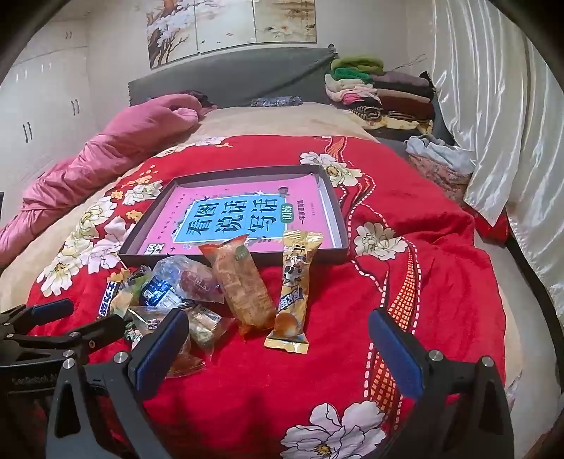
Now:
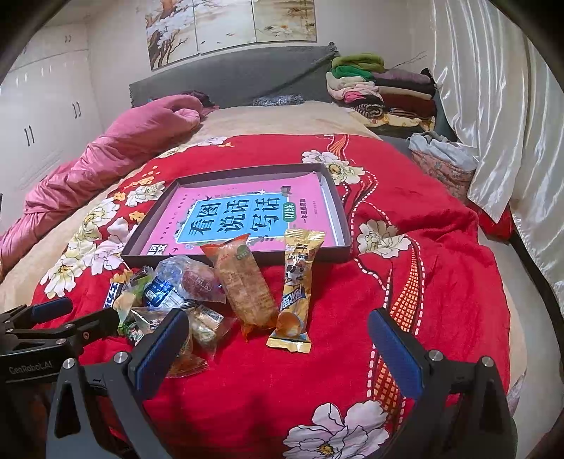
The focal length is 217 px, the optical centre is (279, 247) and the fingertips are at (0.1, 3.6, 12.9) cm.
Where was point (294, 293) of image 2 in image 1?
[292, 294]
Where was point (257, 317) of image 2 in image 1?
[254, 318]
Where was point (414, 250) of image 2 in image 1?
[410, 252]
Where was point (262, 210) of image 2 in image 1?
[260, 211]
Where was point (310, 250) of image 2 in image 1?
[308, 252]
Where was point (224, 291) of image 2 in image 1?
[221, 292]
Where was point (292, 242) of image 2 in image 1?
[290, 243]
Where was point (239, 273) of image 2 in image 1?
[237, 273]
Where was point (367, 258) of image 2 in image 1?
[364, 260]
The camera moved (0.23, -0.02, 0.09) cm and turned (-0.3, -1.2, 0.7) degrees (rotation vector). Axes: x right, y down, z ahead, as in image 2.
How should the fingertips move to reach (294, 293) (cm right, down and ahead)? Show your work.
In image 1: (292, 294)
Lens distortion: small
Corrected for the turn = (292, 294) rotated by (0.3, 1.2, -0.7) degrees = (297, 293)
Parallax in x = 297 − 294 = 3 px, too small to triangulate
Depth by eye ≈ 18.8 cm
Right of the camera = (x − centre x) × depth / focal length = (294 − 279) × 18.8 / 217 = 1.3 cm
Down from the camera = (y − centre y) × depth / focal length = (293 − 247) × 18.8 / 217 = 4.0 cm
From the fingertips = (right, down, depth) − fingertips = (1.3, 4.0, 18.8) − (0.1, 3.6, 12.9) = (1.2, 0.4, 5.9) cm
Between the fingers? no
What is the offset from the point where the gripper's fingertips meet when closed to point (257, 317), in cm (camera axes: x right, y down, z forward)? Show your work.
In image 1: (254, 318)
Lens distortion: small
Corrected for the turn = (254, 318) rotated by (0.3, 1.2, -0.7) degrees = (259, 317)
Parallax in x = 259 − 257 = 2 px, too small to triangulate
Depth by eye ≈ 19.1 cm
Right of the camera ≈ -2.1 cm
Down from the camera ≈ 6.5 cm
From the fingertips = (right, down, depth) − fingertips = (-2.1, 6.5, 19.1) − (0.1, 3.6, 12.9) = (-2.2, 2.9, 6.2) cm
Between the fingers? no
